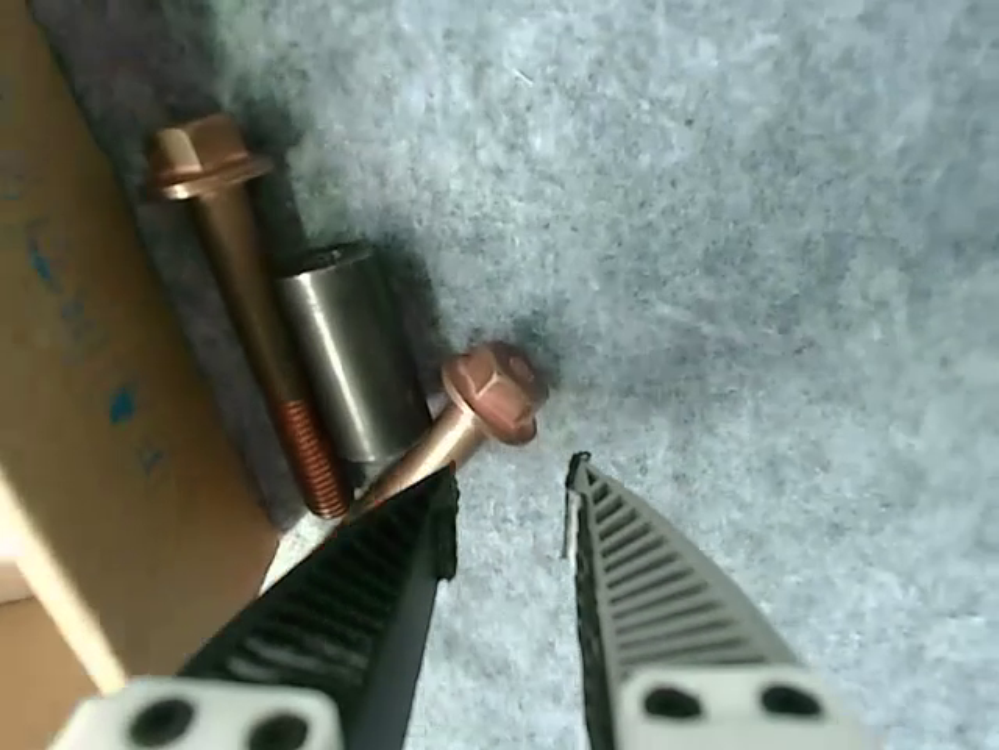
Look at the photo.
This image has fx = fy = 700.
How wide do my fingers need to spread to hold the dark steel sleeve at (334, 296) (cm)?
The width across the dark steel sleeve at (334, 296) works out to 1.7 cm.

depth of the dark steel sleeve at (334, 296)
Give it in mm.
The dark steel sleeve at (334, 296) has a depth from the camera of 111 mm.

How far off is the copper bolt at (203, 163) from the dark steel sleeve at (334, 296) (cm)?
Straight-line distance, the dark steel sleeve at (334, 296) to the copper bolt at (203, 163): 2.7 cm.

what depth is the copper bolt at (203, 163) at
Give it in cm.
The z-distance from the camera to the copper bolt at (203, 163) is 10.4 cm.

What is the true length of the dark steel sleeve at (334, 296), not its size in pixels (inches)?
The object referred to as the dark steel sleeve at (334, 296) is roughly 1.4 in long.

